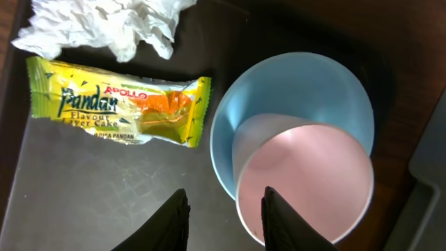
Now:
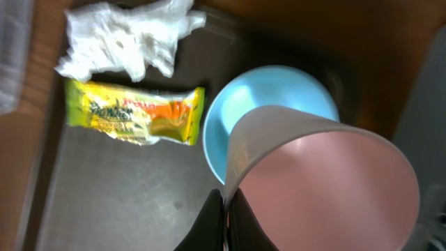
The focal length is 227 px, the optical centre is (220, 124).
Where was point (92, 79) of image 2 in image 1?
[62, 57]
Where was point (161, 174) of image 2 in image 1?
[152, 180]
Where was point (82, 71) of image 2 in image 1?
[49, 44]
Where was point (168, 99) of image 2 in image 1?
[164, 88]
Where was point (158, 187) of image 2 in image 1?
[148, 196]
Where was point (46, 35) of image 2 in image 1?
out of view
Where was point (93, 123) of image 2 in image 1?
[63, 114]
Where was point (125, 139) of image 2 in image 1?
[107, 137]
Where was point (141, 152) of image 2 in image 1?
[127, 153]
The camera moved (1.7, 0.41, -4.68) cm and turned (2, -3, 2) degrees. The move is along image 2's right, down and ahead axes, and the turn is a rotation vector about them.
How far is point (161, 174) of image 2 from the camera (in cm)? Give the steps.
Match in image 1: (152, 180)
Lens distortion: small
With the camera's turn undone = (152, 180) rotated by (-2, 3, -2) degrees = (166, 190)
Disparity in y = 190 - 174 = 16 px
Pixels from centre = 190 - 124 = 66 px
Depth = (focal length · move down - pixels from centre · move ahead) / disparity = (227 · 0.41 - 66 · (-4.68)) / 16 = (93.07 - (-308.88)) / 16 = 401.95 / 16 = 25.1 cm
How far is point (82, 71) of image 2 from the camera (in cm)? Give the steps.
Match in image 1: (49, 44)
Lens distortion: small
With the camera's turn undone = (49, 44) rotated by (-2, 3, -2) degrees = (66, 61)
Disparity in x = 66 - 82 = -16 px
Pixels from centre = 66 - 220 = -154 px
Depth = (focal length · move right - pixels from centre · move ahead) / disparity = (227 · 1.7 - (-154) · (-4.68)) / (-16) = (385.9 - 720.72) / (-16) = -334.82 / (-16) = 20.9 cm
